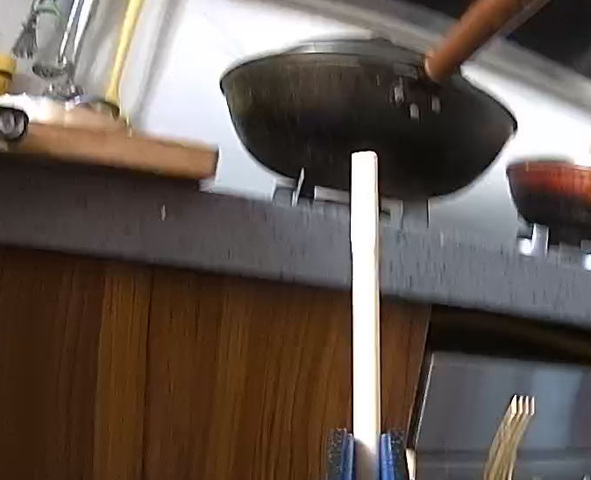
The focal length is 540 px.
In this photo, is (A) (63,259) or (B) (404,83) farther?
(B) (404,83)

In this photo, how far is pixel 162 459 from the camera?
31.6cm

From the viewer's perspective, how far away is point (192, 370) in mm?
320

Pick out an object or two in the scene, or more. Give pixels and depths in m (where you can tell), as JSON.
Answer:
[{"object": "wooden chopstick", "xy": [366, 306]}, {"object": "dark counter", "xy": [19, 201], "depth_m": 0.270}, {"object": "black wok", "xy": [370, 113], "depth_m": 0.509}]

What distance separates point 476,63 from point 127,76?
2.110ft

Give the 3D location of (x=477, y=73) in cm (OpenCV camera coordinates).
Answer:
(34.7, -33.9, 99.0)

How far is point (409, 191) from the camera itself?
59.0 cm

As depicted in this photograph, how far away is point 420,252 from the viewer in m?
0.323

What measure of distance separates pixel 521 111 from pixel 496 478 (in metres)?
0.985

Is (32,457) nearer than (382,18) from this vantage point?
Yes

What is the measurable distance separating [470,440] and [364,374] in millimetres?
290

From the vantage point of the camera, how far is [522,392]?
37.8 centimetres

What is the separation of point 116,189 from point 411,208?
0.402 m

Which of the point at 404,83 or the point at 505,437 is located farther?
the point at 404,83

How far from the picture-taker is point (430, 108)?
50.0cm

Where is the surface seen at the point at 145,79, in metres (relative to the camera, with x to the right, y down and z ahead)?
(-0.252, -0.272, 0.853)

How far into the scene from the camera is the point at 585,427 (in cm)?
39.5

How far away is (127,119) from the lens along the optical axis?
2.781 ft
